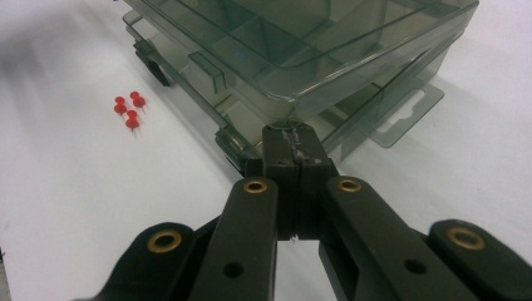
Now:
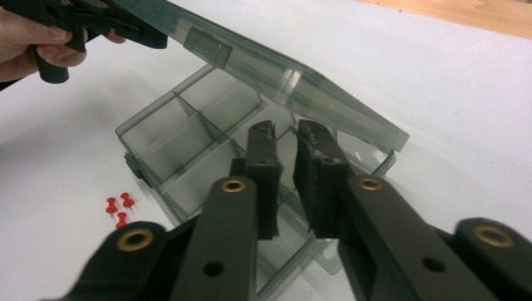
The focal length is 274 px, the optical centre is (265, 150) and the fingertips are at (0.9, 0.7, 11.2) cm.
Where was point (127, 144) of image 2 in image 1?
[136, 30]
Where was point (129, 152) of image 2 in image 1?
[140, 39]
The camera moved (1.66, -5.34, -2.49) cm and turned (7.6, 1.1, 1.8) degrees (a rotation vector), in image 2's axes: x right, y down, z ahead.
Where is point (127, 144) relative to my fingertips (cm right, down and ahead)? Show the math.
In image 1: (136, 30)
Lens distortion: small
Without the rotation = (136, 30) rotated by (-7.6, -1.1, -1.8) degrees = (133, 74)
Shift in y = 74 − 144 = -70 px
Pixels from centre = 74 − 150 = -76 px
Depth = (focal length × move down − pixels from centre × move ahead) ÷ shift = (274 × (-5.34) − (-76) × (-2.49)) ÷ (-70) = (-1463.16 − 189.24) ÷ (-70) = -1652.4 ÷ (-70) = 23.6 cm
Right of the camera = (x − centre x) × depth ÷ focal length = (127 − 265) × 23.6 ÷ 274 = -11.9 cm
Down from the camera = (y − centre y) × depth ÷ focal length = (144 − 150) × 23.6 ÷ 274 = -0.5 cm
Offset = (right, down, depth) − fingertips = (-11.9, -0.5, 23.6) − (0.9, 0.7, 11.2) = (-12.8, -1.2, 12.4) cm
Would the fingertips close on that exact spot? no
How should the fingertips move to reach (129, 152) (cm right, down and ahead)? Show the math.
In image 1: (140, 39)
Lens distortion: small
Without the rotation = (140, 39) rotated by (-7.6, -1.1, -1.8) degrees = (136, 82)
Shift in y = 82 − 152 = -70 px
Pixels from centre = 82 − 150 = -68 px
Depth = (focal length × move down − pixels from centre × move ahead) ÷ shift = (274 × (-5.34) − (-68) × (-2.49)) ÷ (-70) = (-1463.16 − 169.32) ÷ (-70) = -1632.48 ÷ (-70) = 23.3 cm
Right of the camera = (x − centre x) × depth ÷ focal length = (129 − 265) × 23.3 ÷ 274 = -11.6 cm
Down from the camera = (y − centre y) × depth ÷ focal length = (152 − 150) × 23.3 ÷ 274 = 0.2 cm
Offset = (right, down, depth) − fingertips = (-11.6, 0.2, 23.3) − (0.9, 0.7, 11.2) = (-12.5, -0.5, 12.1) cm
Would the fingertips close on that exact spot? no
